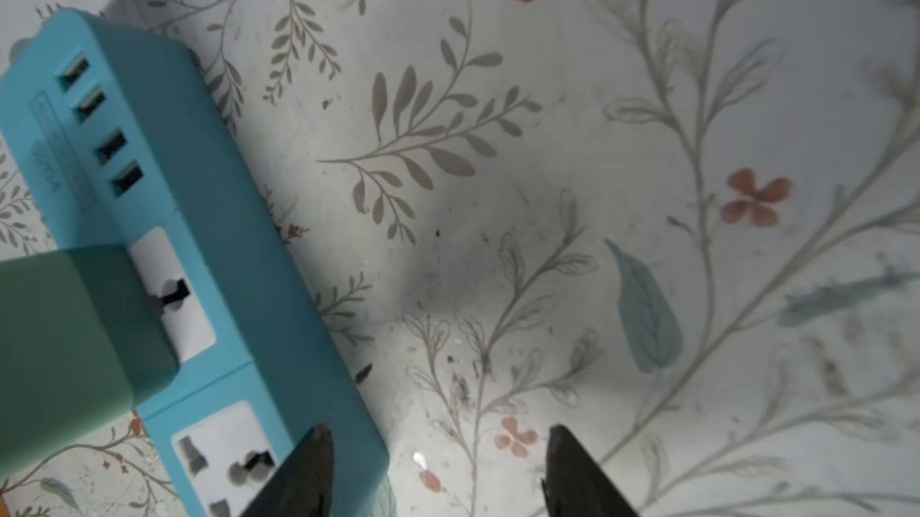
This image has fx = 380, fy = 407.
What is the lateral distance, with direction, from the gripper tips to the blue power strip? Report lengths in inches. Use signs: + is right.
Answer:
-3.6
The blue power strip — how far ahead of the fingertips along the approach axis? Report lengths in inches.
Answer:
1.7
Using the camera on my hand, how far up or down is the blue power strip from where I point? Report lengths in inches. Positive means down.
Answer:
-2.4
